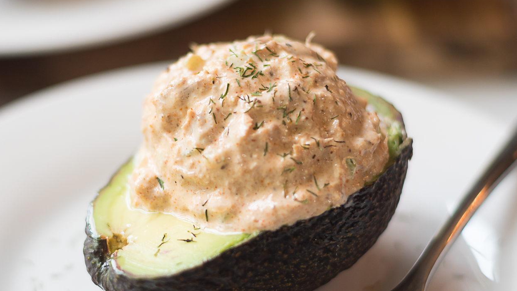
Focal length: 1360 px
From this vantage point, how far off is the tuna salad scoop located at (x=254, y=136)?
~405 millimetres
Which is nearer in depth, the spot at pixel (x=43, y=160) or the spot at pixel (x=111, y=277)?
the spot at pixel (x=111, y=277)
Can you tell how far the halved avocado located at (x=239, y=261) is from the camera?
~396 millimetres
Determine the distance from the spot at pixel (x=508, y=287) to the halved avocado located at (x=239, y=261).
~95 millimetres
Give me the direct distance from the tuna salad scoop located at (x=254, y=136) to the spot at pixel (x=394, y=134).
~53 millimetres
Tell me the distance from the camera to the spot at pixel (x=508, y=287).
~432 millimetres
Work out how far the spot at pixel (x=394, y=134) is from the camera's viewpoint.
~432 millimetres
